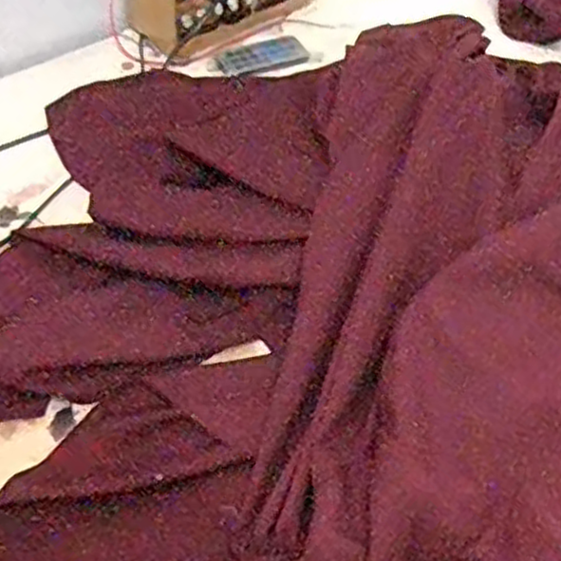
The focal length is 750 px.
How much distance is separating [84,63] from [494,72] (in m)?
0.36

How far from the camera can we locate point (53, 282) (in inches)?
19.67

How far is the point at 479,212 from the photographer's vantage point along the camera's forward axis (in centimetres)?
46.7

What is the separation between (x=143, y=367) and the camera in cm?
47.6

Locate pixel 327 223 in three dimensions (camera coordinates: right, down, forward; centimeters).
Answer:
(3.2, -3.9, 50.7)

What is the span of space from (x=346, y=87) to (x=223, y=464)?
295 millimetres

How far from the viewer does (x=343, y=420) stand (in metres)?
0.42

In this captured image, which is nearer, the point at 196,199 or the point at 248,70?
the point at 196,199

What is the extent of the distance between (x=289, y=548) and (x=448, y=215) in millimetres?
225

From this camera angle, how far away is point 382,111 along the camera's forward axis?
537 mm

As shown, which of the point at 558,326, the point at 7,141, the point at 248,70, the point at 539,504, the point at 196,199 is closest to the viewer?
the point at 539,504

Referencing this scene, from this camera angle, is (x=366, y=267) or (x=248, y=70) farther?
(x=248, y=70)

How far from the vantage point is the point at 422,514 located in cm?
37.1

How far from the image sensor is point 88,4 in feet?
2.46

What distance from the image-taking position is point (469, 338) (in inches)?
16.56

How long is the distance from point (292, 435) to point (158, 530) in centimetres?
9.0

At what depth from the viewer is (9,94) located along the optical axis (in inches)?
25.79

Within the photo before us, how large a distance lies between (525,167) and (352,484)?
24.0cm

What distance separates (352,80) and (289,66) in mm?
160

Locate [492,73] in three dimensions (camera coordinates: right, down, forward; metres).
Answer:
(0.160, -0.156, 0.563)

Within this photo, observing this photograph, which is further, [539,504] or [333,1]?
[333,1]

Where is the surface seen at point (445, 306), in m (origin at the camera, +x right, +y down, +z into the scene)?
(0.097, 0.015, 0.437)

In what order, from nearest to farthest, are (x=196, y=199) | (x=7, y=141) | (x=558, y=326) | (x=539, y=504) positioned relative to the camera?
(x=539, y=504)
(x=558, y=326)
(x=196, y=199)
(x=7, y=141)
